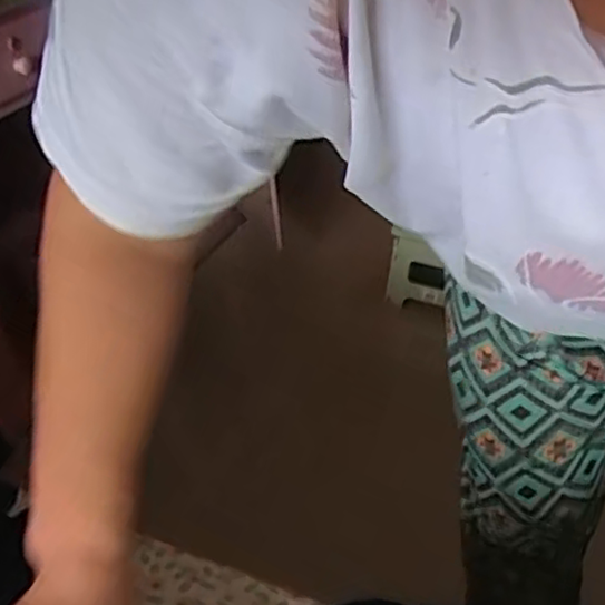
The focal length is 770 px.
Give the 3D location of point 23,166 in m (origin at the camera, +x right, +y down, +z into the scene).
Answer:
(-0.544, -0.266, 1.506)

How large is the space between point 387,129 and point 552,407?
0.430m

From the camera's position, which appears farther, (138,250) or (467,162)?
(138,250)

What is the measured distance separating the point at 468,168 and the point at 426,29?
2.09 inches

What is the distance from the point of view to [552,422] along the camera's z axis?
2.184 feet

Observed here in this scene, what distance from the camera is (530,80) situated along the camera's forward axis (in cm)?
23.9

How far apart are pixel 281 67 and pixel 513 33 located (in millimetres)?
76

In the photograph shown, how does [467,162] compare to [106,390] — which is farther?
[106,390]

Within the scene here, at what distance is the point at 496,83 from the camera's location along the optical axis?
0.805ft

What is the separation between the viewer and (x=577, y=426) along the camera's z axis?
2.202 feet

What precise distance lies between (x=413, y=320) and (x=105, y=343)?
133.1 cm

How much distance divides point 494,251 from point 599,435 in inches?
17.28

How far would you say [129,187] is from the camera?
34.4cm

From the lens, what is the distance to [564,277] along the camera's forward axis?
302 mm

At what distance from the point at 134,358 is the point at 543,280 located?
235mm

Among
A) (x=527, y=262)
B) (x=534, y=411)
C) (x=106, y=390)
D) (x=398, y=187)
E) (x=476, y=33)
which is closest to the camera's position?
(x=476, y=33)

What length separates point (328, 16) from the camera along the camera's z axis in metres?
0.246

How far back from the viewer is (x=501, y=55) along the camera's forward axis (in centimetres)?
23.8

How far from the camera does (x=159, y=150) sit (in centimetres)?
32.7

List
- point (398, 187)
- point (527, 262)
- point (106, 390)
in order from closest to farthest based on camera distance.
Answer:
point (527, 262), point (398, 187), point (106, 390)

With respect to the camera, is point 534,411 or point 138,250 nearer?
point 138,250

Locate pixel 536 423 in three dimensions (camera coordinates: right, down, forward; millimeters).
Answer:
(203, 106, 666)

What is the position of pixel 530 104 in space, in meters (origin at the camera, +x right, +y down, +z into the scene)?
(0.072, -0.063, 0.243)
